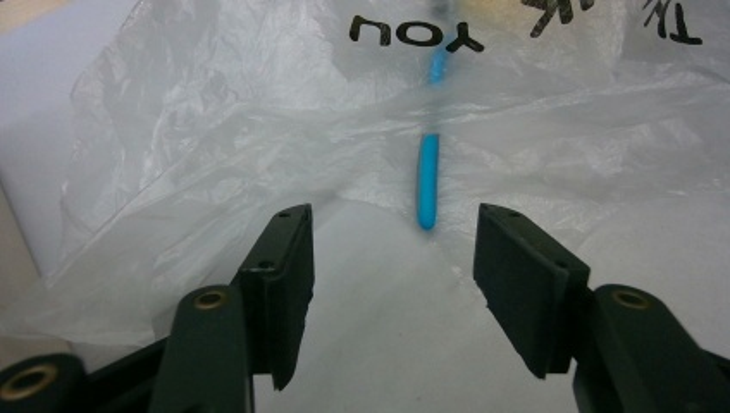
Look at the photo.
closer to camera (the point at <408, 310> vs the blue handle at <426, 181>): The point at <408, 310>
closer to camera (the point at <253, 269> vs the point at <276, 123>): The point at <253, 269>
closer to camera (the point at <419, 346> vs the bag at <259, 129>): The point at <419, 346>
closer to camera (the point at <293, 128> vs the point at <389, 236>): The point at <389, 236>
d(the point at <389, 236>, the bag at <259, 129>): 10 centimeters
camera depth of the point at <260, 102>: 22 centimeters
